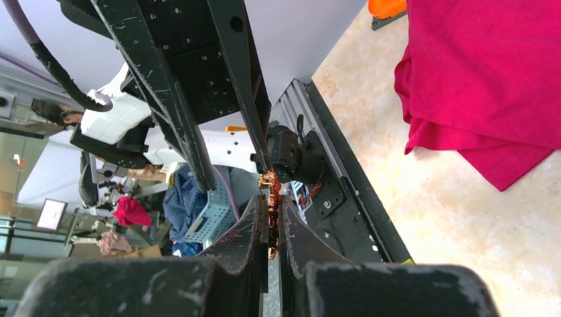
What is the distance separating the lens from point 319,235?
52.4 cm

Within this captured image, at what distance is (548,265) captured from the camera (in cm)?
26.9

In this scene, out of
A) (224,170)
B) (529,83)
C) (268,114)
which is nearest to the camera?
(268,114)

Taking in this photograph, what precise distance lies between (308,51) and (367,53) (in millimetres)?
205

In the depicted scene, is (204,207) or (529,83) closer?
(529,83)

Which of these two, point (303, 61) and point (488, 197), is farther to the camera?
point (303, 61)

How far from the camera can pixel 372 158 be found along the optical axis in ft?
1.592

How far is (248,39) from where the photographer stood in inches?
6.46

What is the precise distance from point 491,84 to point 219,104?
1.036 feet

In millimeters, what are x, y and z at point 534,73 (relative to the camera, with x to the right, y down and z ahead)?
(271, -91, 304)

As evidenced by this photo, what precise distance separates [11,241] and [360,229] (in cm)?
407.3

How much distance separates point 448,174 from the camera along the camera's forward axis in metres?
0.370

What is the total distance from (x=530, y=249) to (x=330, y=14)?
600 mm

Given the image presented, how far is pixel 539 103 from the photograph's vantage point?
29.9 centimetres

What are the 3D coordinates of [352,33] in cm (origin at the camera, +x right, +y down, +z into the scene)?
(15.6, -27.1, 62.7)

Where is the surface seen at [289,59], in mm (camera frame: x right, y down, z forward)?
(23, -251, 739)

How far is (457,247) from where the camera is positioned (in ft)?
1.108

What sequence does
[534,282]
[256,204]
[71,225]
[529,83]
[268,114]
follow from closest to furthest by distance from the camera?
[256,204] < [268,114] < [534,282] < [529,83] < [71,225]

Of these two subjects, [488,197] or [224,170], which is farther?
[224,170]

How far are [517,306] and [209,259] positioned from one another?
368mm

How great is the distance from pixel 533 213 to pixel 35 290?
15.17 inches

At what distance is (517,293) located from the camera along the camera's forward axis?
0.281 meters

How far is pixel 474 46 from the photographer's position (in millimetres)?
347
